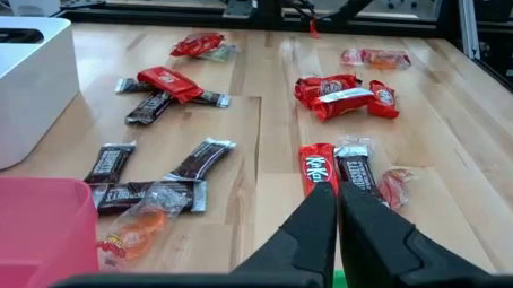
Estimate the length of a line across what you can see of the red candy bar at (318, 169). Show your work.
True span ≈ 3.0 cm
Opposite edges: (301, 172), (335, 168)
Apparent span = √((335 − 301)² + (172 − 168)²) = 34 px
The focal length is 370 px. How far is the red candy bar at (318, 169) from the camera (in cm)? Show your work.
Depth = focal length × true span / apparent span = 370 × 3.0 / 34 = 32.6 cm
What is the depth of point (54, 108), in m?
0.379
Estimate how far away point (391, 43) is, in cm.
68.7
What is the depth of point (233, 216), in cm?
28.9
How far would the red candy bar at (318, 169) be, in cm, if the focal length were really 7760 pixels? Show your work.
Depth = focal length × true span / apparent span = 7760 × 3.0 / 34 = 684.7 cm
